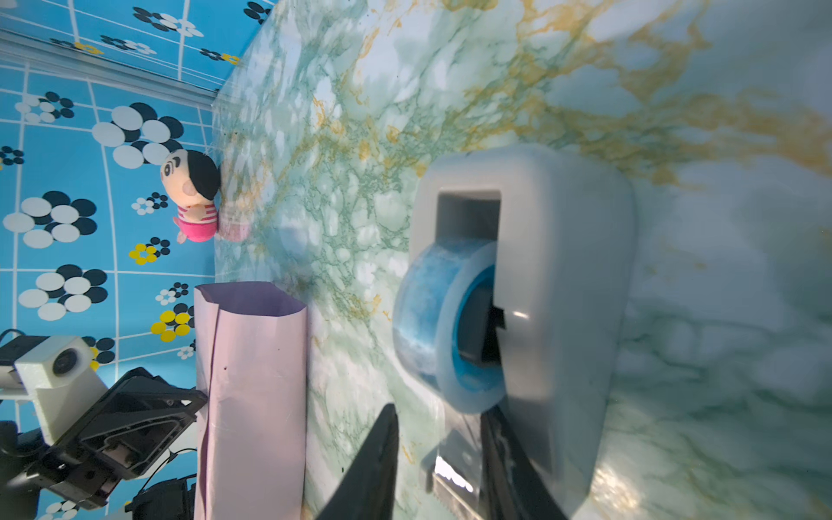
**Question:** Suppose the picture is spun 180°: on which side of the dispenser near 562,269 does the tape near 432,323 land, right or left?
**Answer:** Right.

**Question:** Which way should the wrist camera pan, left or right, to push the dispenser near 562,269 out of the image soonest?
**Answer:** Left.

